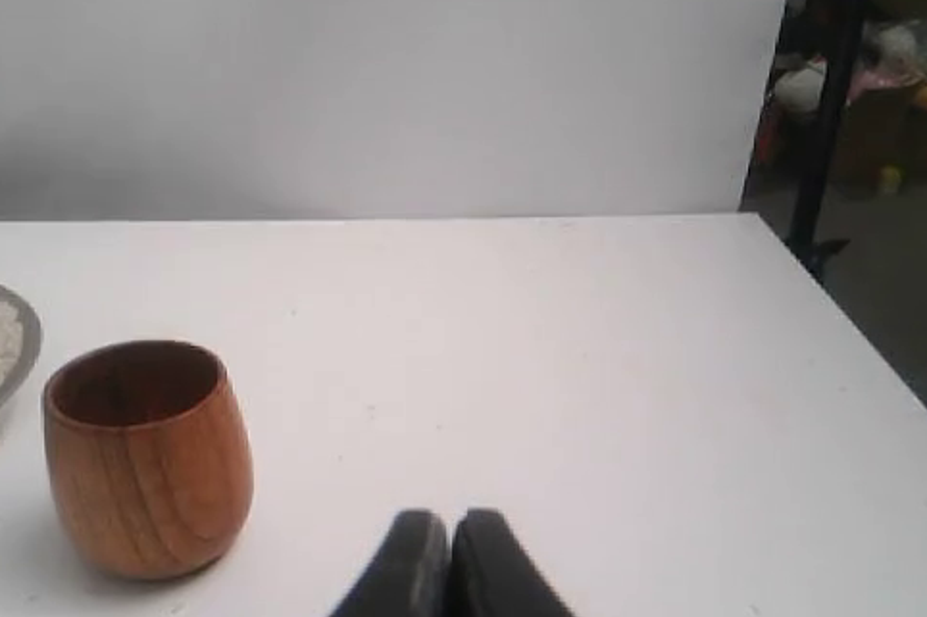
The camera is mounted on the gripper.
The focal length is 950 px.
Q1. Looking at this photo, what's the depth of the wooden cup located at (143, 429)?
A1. Around 33.3 cm

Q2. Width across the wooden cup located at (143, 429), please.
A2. Around 7.3 cm

